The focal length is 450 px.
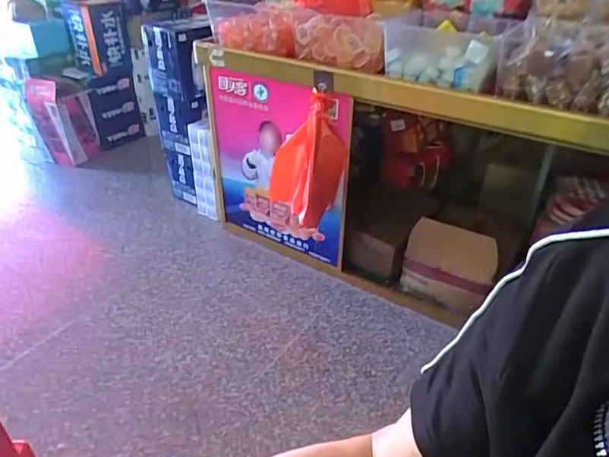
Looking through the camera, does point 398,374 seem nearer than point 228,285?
Yes

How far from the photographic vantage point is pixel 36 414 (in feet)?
3.897

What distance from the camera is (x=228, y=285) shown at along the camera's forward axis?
164.8 centimetres

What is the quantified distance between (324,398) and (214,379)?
0.312 metres

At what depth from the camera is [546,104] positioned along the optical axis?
1132 mm

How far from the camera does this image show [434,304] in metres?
1.587

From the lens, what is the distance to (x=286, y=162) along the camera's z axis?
1425 mm

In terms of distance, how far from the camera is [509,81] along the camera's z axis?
1.159 m

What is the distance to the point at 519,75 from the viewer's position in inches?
44.96

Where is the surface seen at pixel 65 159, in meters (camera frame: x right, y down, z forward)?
(-1.377, -0.396, 2.613)

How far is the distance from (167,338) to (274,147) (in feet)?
2.513

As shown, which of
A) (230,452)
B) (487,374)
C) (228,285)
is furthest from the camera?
(228,285)

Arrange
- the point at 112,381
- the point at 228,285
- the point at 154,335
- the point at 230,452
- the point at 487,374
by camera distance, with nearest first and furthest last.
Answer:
the point at 487,374
the point at 230,452
the point at 112,381
the point at 154,335
the point at 228,285

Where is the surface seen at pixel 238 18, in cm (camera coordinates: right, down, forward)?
(-21.4, -67.6, 146.0)

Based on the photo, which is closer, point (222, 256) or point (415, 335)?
point (415, 335)

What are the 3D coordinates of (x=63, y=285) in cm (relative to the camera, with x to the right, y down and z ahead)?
(-86.4, 20.6, 162.5)

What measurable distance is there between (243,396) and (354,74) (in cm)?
96.9

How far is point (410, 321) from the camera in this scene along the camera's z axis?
1.519 meters

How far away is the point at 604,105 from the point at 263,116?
38.82 inches

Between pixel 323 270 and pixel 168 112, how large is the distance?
3.321 feet

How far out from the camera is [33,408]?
120.0 cm

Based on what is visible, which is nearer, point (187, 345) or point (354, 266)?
point (187, 345)

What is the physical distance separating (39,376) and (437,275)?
1.235 metres
